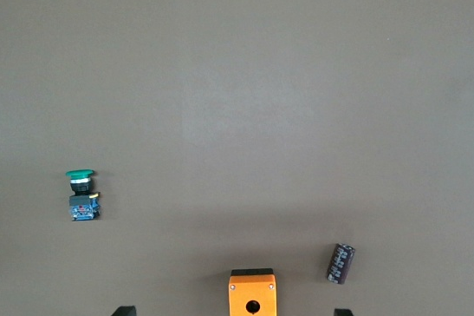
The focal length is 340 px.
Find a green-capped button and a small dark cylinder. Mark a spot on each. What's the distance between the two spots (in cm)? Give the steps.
Green-capped button: pixel (82, 194), depth ≈ 52.1 cm
Small dark cylinder: pixel (341, 262), depth ≈ 54.8 cm
Offset across the image ≈ 42.6 cm
Depth offset = 54.8 − 52.1 = 2.7 cm
Straight-line distance = √(offset across the image² + depth offset²) = √(42.6² + 2.7²) = 42.7 cm
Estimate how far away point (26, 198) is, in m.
0.545
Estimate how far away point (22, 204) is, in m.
0.546
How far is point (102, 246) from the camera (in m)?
0.559
